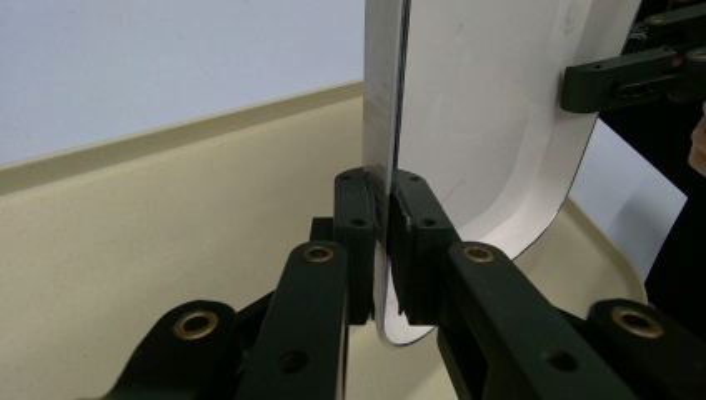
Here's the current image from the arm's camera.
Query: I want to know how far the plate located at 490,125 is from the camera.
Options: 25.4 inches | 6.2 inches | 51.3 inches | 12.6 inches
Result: 6.2 inches
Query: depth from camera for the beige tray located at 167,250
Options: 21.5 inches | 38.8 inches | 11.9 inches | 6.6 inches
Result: 6.6 inches
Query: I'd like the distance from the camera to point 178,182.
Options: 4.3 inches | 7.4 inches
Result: 7.4 inches
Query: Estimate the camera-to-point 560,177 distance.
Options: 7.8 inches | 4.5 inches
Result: 7.8 inches
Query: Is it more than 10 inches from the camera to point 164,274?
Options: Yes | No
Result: No
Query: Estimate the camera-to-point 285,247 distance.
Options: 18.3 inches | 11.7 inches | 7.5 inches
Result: 7.5 inches
